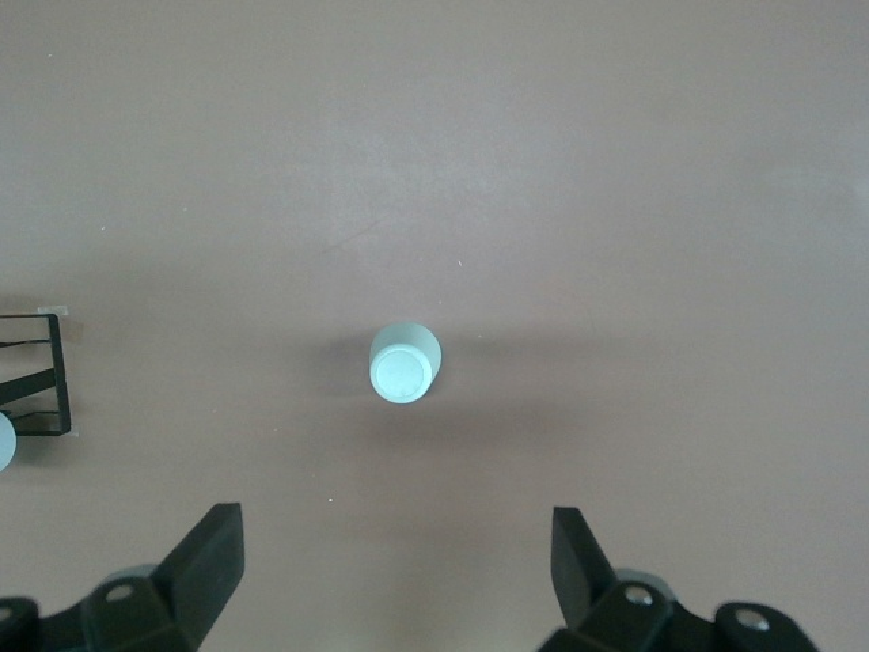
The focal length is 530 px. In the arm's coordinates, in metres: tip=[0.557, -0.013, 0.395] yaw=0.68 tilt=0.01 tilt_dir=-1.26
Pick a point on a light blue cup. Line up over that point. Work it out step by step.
Light blue cup: at (405, 349)
Going straight down, the gripper lands at: (423, 350)
Offset right in the picture: about -0.017 m
Offset up in the picture: about 0.003 m
Picture right, in the arm's axes = (cos(yaw), sin(yaw)) = (cos(0.68), sin(0.68)) = (0.778, 0.629)
Picture up, in the arm's axes = (-sin(yaw), cos(yaw)) = (-0.629, 0.778)
Move = offset right * picture right + offset up * picture up = -0.017 * (0.778, 0.629) + 0.003 * (-0.629, 0.778) = (-0.015, -0.008) m
New position = tip + move = (0.557, -0.013) + (-0.015, -0.008) = (0.542, -0.021) m
Length of the move = sqrt((-0.015)^2 + (-0.008)^2) = 0.017 m
Lined up to begin with (within 0.02 m)? 0.017 < 0.02, so yes
